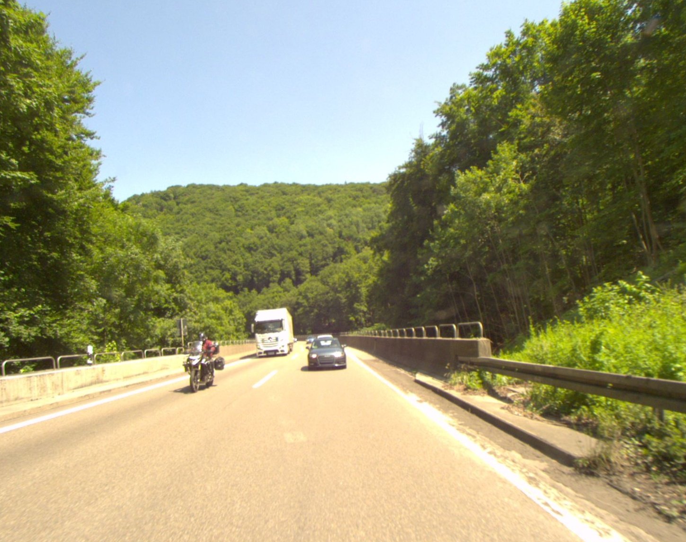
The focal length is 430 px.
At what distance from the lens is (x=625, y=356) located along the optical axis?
7357 mm

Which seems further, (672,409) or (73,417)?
(73,417)

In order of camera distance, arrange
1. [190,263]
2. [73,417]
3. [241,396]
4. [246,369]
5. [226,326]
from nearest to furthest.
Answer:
[73,417] → [241,396] → [246,369] → [190,263] → [226,326]

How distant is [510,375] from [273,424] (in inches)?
181

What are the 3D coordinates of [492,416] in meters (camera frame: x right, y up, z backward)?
(2.39, -2.36, -6.80)

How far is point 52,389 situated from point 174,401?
11.4ft

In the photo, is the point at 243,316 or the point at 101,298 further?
the point at 243,316

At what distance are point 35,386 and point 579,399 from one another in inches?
491

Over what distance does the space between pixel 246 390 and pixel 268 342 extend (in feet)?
71.2

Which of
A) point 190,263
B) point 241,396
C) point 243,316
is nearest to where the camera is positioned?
point 241,396

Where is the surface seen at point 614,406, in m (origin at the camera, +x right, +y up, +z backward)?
(3.15, -1.59, -4.99)

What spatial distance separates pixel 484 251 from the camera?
154ft

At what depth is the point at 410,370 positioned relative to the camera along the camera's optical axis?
16.4m

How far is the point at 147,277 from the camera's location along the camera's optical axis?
2690cm

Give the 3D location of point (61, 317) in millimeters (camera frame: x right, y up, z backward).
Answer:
(-14792, -2426, -21904)

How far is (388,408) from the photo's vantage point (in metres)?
8.70

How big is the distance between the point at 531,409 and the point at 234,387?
1008cm

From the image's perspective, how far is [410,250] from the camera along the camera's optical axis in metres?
63.8

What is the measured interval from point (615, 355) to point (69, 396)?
1399 centimetres

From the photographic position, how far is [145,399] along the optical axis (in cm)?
1231

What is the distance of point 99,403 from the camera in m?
11.7

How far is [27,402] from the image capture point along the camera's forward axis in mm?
10385

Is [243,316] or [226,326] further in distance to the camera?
[243,316]
